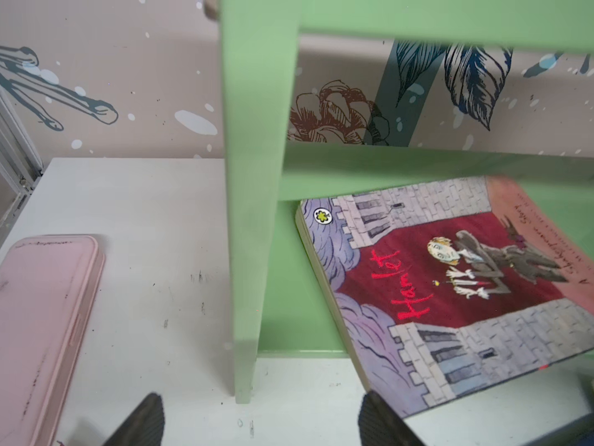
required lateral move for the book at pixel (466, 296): right
